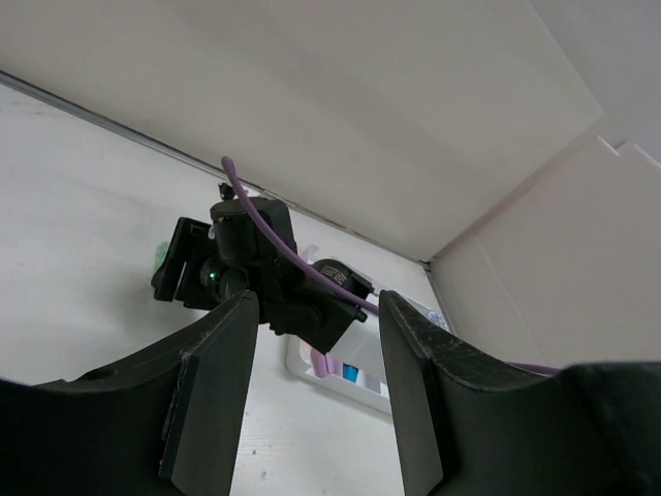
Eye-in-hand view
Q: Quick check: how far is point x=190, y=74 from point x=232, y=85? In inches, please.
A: 2.7 inches
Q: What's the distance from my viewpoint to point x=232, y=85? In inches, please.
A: 26.6 inches
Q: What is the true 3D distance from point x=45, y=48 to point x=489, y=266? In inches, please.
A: 39.1 inches
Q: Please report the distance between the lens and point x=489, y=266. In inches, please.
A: 40.9 inches
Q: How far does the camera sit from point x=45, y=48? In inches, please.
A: 22.8 inches
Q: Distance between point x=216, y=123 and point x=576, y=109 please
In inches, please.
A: 29.4 inches
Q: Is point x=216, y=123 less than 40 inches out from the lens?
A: Yes
